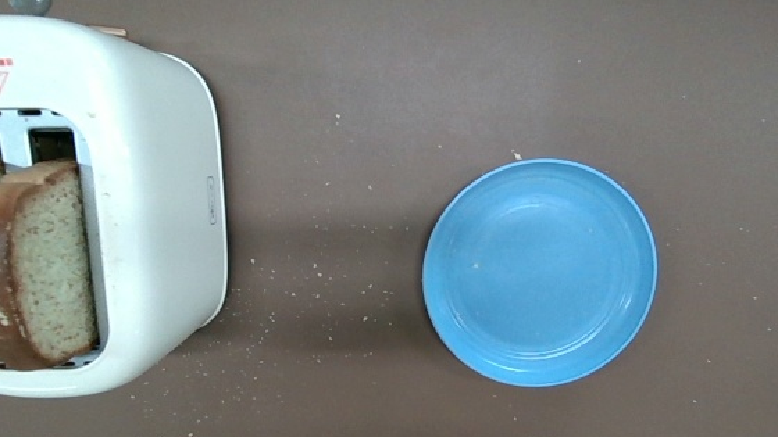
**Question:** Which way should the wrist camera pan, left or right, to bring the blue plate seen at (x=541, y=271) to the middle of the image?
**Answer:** Right.

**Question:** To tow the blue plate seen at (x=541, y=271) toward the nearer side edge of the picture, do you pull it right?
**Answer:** Yes.

